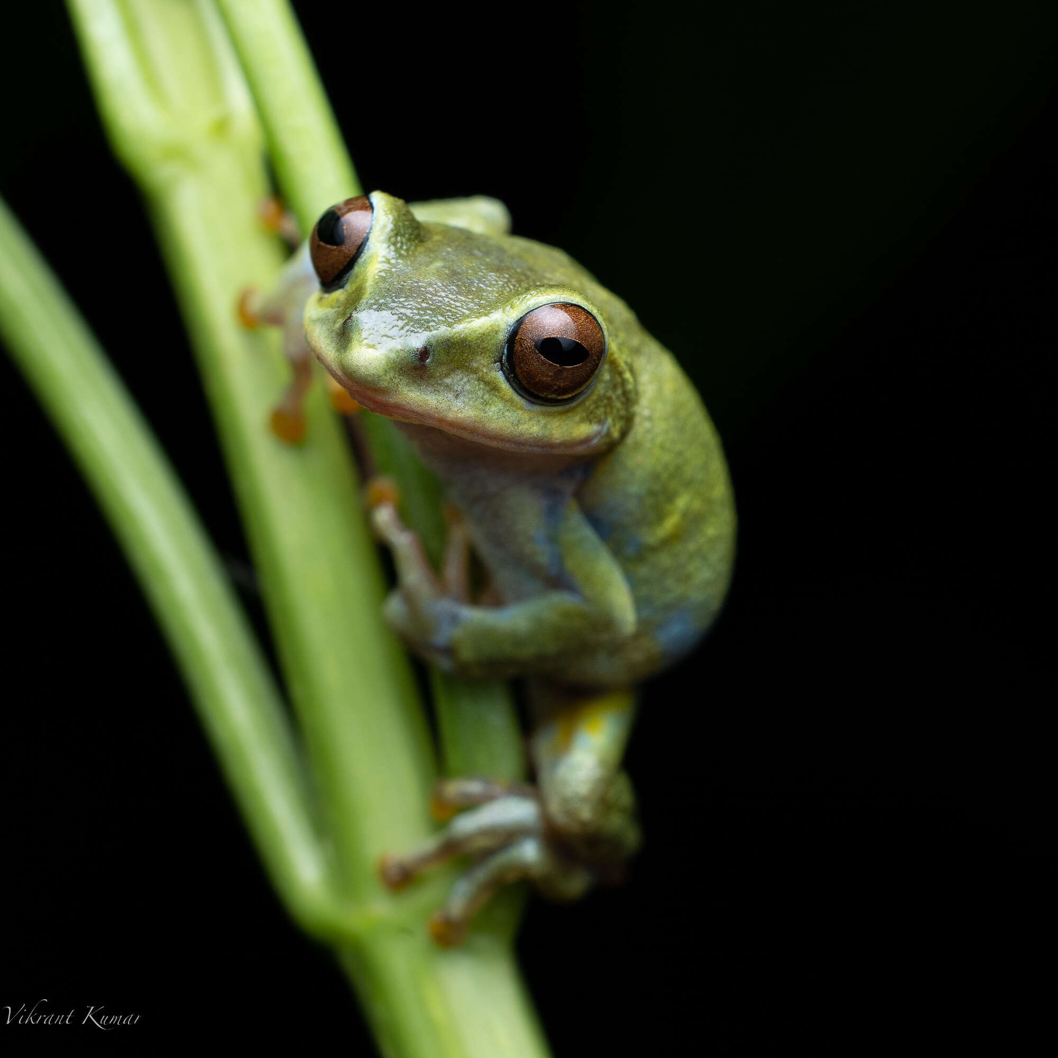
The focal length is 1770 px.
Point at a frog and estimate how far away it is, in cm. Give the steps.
Pixel: (526, 509)
Edges: (446, 202), (605, 879)
Apparent span = sqrt((605 - 446)^2 + (879 - 202)^2) = 695 px
True span: about 3.7 cm
Depth = focal length * true span / apparent span = 1770 * 3.7 / 695 = 9.4 cm
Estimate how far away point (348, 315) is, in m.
0.085
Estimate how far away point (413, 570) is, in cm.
9.3
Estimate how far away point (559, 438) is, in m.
0.088
